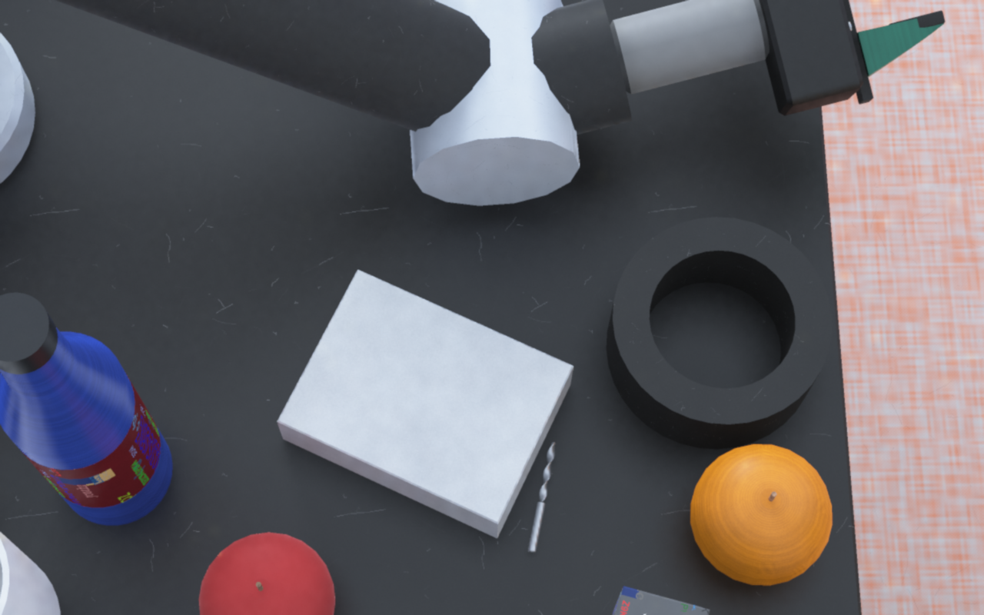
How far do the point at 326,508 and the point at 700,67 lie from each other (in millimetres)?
305

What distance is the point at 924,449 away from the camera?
1725 millimetres

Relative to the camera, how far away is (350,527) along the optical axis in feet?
3.132

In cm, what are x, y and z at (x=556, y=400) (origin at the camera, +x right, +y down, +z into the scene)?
(3.4, 4.8, 94.4)

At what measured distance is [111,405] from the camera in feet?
2.700

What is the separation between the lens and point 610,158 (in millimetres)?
1028

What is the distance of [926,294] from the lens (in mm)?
1778

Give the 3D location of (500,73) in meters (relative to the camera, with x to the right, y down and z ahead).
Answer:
(0.005, -0.120, 0.934)

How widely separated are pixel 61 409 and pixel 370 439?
7.36 inches

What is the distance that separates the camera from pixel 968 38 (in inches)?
73.78

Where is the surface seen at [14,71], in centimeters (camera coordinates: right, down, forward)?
(-26.3, -13.0, 100.4)

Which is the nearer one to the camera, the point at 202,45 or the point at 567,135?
the point at 202,45

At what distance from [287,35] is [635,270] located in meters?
0.222

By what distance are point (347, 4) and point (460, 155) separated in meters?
0.104

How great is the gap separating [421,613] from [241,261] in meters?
0.219

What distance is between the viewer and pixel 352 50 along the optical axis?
0.888 meters

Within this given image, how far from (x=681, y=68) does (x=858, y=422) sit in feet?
2.784

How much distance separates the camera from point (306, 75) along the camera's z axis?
89.1 centimetres

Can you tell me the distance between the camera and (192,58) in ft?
3.433

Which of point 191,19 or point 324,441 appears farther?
point 324,441

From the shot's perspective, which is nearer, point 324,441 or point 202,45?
point 202,45
